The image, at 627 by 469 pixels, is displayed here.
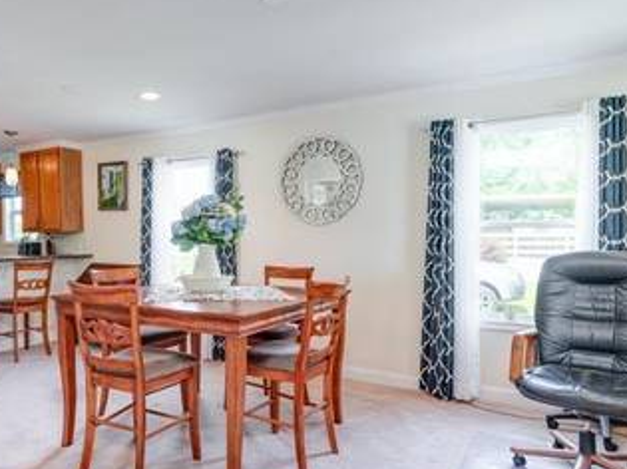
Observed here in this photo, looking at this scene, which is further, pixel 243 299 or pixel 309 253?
pixel 309 253

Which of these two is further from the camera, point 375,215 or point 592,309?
point 375,215

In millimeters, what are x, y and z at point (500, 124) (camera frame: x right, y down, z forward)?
(1295, -777, 3743)

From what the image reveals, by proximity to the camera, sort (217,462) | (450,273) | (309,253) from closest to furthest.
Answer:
(217,462)
(450,273)
(309,253)

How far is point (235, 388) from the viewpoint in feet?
6.90

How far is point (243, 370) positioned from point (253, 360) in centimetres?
45

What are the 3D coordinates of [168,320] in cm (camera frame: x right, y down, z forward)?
(-72, 42, 228)

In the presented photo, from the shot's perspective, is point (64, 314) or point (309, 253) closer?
point (64, 314)

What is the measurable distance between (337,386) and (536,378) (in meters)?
1.07

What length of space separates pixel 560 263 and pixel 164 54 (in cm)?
265

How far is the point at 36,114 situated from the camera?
4.28 meters

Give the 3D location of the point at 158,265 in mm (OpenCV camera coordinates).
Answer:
(-1693, 338, 5070)

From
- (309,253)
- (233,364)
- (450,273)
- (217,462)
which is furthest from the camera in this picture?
(309,253)

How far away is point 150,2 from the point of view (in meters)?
2.33

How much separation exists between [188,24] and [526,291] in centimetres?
292

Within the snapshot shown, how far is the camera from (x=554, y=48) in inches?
129

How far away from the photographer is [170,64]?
3.18 m

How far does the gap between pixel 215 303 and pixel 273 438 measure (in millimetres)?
946

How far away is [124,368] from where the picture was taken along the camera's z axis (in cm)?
223

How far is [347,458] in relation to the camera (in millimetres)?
2665

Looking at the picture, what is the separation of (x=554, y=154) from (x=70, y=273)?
196 inches

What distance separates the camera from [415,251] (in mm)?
4015

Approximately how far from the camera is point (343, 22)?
2698 mm
